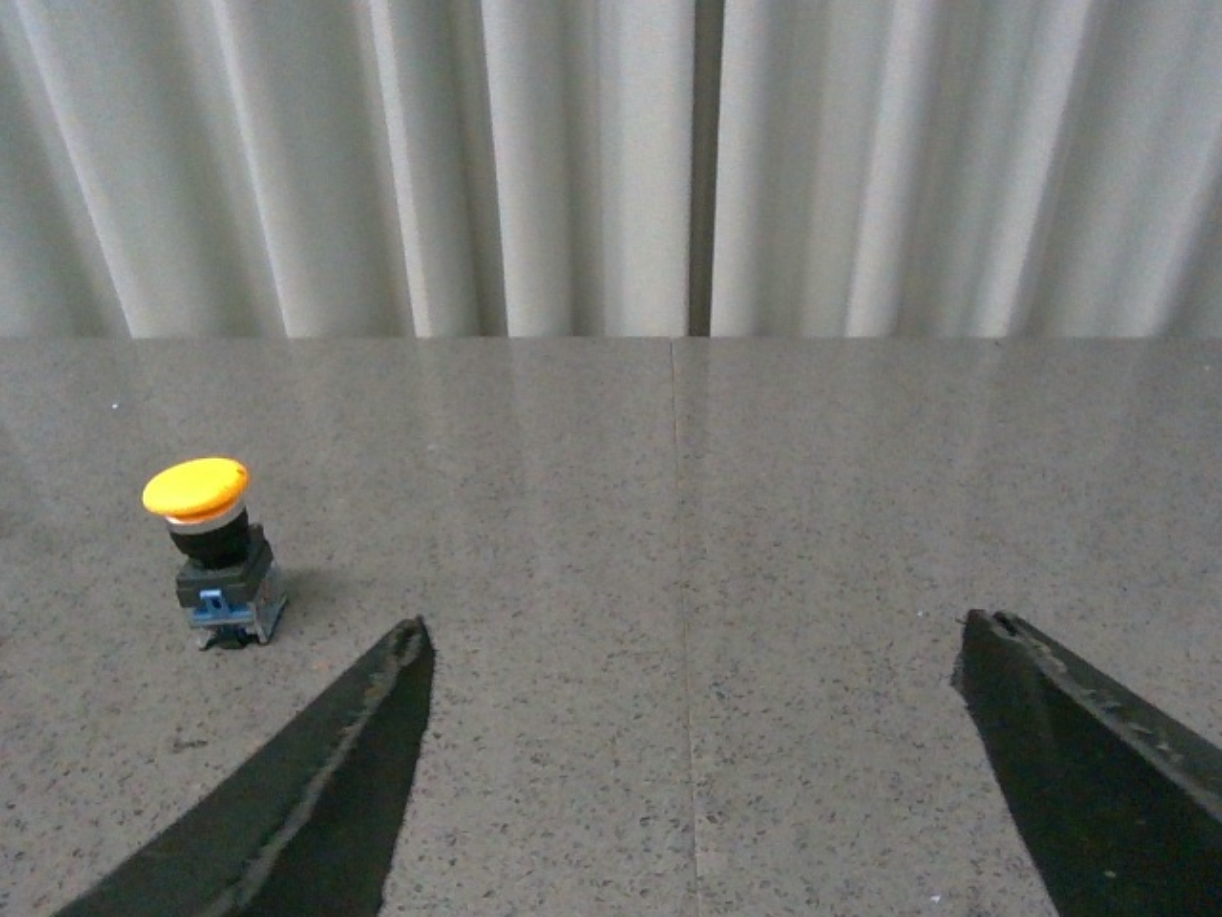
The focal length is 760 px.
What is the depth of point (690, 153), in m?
0.60
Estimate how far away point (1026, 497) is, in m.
0.43
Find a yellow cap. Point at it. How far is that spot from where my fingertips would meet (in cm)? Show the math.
Where the fingertips would meet: at (671, 637), depth ≈ 10.0 cm
Yellow cap: at (201, 488), depth ≈ 29.4 cm
Ahead = object depth − fingertip depth = 29.4 − 10.0 = 19.4 cm
Right of the fingertips ≈ -16.8 cm
Down from the fingertips ≈ -1.4 cm
Total distance = √(ahead² + right² + down²) = √(19.4² + (-16.8)² + (-1.4)²) = 25.7 cm
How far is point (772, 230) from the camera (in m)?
0.63
